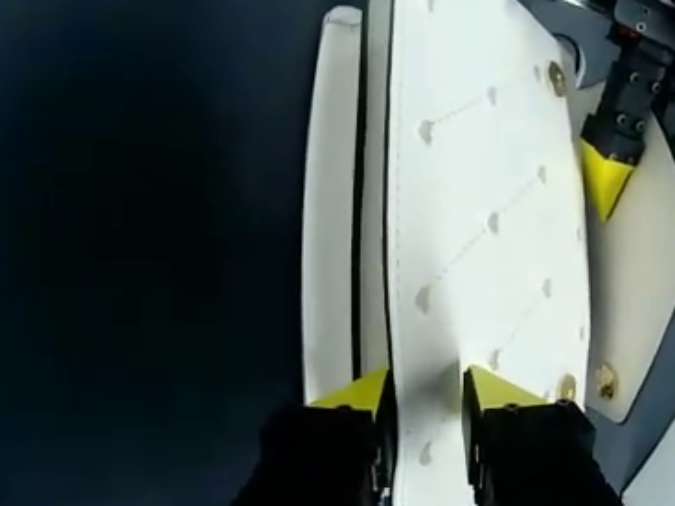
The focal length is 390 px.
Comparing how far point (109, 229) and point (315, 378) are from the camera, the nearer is point (109, 229).
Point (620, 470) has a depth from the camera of two hundred ninety-five millimetres.
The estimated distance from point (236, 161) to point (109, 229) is fifty-three millimetres.
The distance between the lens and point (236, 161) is one hundred thirty-eight millimetres.
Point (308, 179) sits one hundred forty-nine millimetres from the camera.
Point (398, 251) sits one hundred nine millimetres from the camera.
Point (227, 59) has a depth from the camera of one hundred thirty-five millimetres.
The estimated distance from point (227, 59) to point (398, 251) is ninety-nine millimetres.
